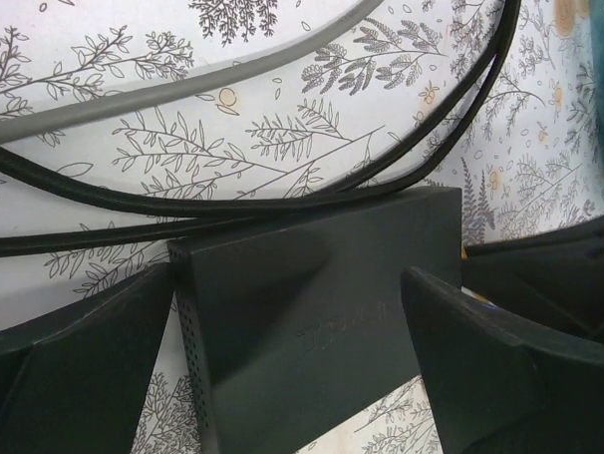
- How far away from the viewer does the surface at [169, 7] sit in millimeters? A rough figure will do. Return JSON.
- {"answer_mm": 139}
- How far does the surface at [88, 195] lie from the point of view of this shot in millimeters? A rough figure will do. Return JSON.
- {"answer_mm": 122}
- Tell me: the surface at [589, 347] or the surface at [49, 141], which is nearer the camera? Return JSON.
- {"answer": "surface at [589, 347]"}
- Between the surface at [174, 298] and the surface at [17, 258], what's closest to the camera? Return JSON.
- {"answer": "surface at [17, 258]"}
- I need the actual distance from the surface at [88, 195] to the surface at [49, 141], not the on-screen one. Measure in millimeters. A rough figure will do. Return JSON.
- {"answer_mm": 22}
